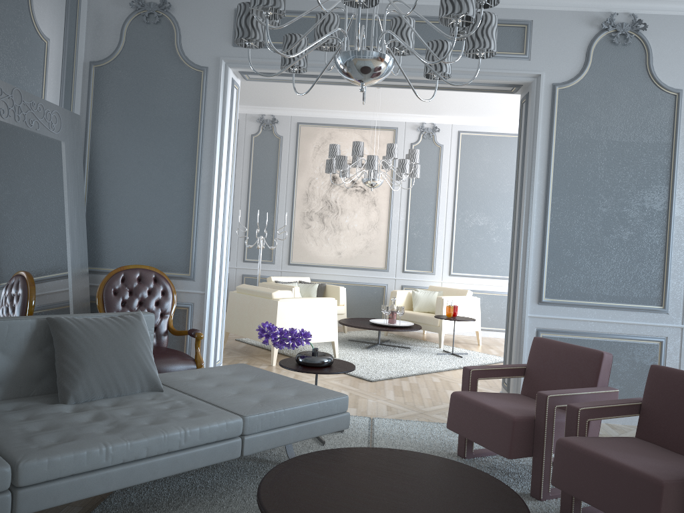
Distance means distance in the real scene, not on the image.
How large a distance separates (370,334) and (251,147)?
285 centimetres

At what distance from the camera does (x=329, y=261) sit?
760cm

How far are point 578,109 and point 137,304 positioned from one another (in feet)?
10.2

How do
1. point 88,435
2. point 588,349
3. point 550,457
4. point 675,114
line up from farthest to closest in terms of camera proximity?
point 675,114 > point 588,349 > point 550,457 > point 88,435

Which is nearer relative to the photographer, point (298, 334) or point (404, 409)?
point (298, 334)

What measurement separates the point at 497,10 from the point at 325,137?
392 cm

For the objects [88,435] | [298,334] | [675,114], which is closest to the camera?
[88,435]

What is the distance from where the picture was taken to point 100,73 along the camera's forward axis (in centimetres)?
404

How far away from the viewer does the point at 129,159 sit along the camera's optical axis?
13.2ft

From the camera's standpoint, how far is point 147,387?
2480mm

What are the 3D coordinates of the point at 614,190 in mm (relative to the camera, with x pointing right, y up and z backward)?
(1763, 359, -3837)

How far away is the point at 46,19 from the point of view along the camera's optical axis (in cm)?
357

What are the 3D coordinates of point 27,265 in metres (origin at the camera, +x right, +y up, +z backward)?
(-1.75, -0.11, -3.29)

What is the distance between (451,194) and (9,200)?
540 cm

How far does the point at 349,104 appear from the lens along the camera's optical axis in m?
7.16

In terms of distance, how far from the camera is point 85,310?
3878 millimetres

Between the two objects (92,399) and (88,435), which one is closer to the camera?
(88,435)

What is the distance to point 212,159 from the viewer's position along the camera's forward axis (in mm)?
3994

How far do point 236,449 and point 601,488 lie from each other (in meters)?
1.31

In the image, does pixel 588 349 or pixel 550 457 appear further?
pixel 588 349

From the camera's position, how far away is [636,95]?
12.6ft

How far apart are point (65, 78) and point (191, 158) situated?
3.04 ft

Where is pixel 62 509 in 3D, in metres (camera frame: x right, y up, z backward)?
(-1.03, -0.97, -2.19)
